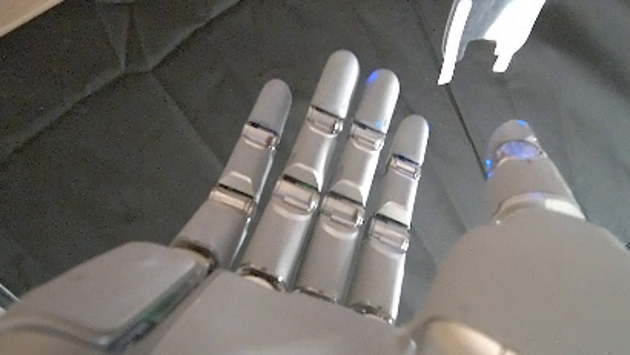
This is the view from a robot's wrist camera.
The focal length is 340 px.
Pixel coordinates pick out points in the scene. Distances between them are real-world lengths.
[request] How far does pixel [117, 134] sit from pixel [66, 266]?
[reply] 20.5cm.
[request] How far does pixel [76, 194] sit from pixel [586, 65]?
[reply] 84.6cm.
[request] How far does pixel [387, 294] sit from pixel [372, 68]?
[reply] 47.3cm.
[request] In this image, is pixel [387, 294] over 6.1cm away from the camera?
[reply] Yes.
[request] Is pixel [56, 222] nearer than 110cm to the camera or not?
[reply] Yes.
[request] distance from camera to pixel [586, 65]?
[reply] 58.6cm.
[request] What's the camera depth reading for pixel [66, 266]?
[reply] 53.7cm.
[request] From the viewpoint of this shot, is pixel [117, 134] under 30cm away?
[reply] No.
